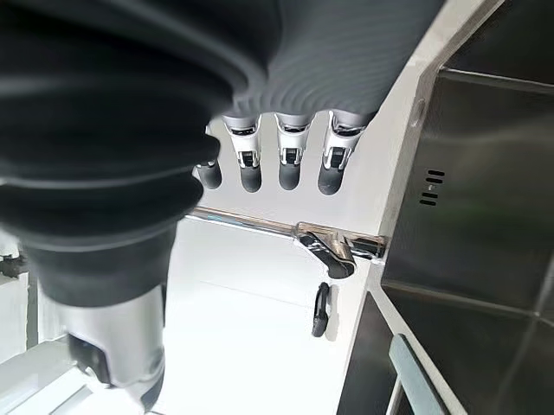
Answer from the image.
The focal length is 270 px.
Is the point at column 344, row 149 or the point at column 492, row 260 the nearer one? Looks like the point at column 344, row 149.
Is the point at column 530, row 271 or the point at column 515, row 32 the nearer one? Looks like the point at column 515, row 32.
What's the camera's distance to the point at column 544, row 284? Somewhere near 33.7 cm.
How far away from the viewer does the point at column 218, row 220 sit? Depth: 40.9 cm.
Depth estimate for the point at column 223, row 215, please. About 41.0 cm.
distance the point at column 344, row 149 and the point at column 223, row 215 approx 28.0 cm
How distant is the point at column 530, row 271 from the point at column 492, row 260? The distance is about 4.7 cm.
